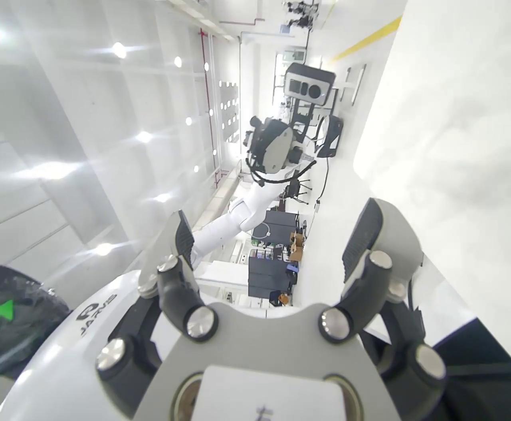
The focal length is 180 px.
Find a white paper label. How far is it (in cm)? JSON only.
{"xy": [229, 394], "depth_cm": 4.6}
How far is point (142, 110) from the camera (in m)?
4.74
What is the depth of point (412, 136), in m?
0.37
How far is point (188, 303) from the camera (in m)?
0.07
